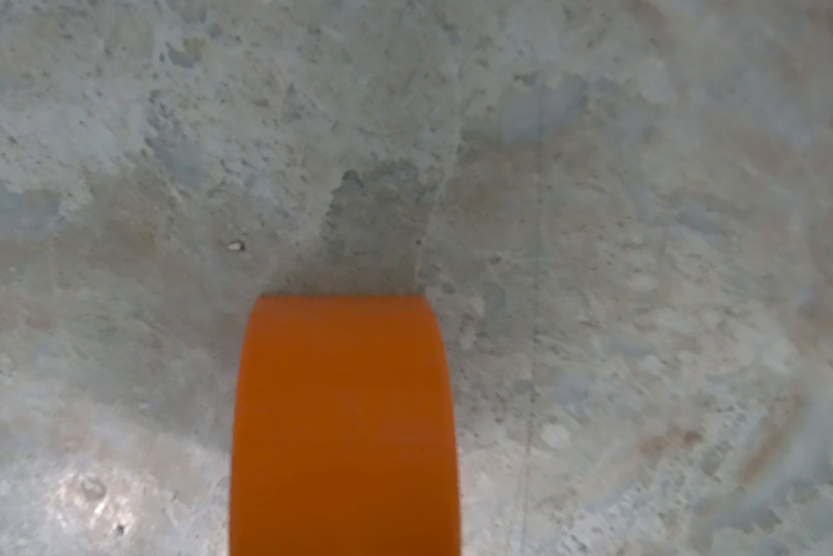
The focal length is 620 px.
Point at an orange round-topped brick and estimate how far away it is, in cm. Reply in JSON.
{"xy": [342, 482], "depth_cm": 8.8}
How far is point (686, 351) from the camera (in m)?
0.118
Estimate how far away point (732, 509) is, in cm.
12.5
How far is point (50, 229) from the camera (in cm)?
11.2
